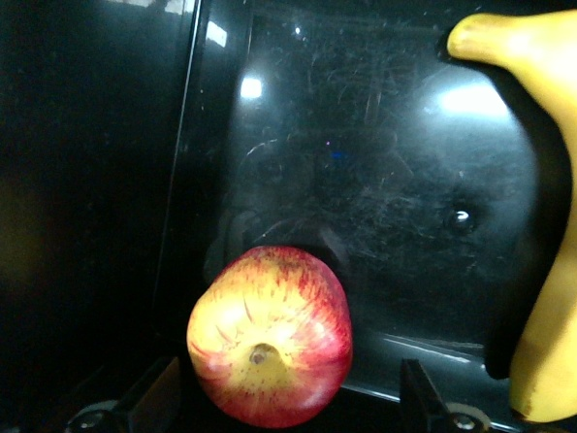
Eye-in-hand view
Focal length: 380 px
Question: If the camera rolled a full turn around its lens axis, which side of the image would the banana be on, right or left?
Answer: right

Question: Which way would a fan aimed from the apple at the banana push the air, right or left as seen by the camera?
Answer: right

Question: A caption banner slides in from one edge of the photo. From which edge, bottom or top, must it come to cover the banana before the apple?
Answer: top

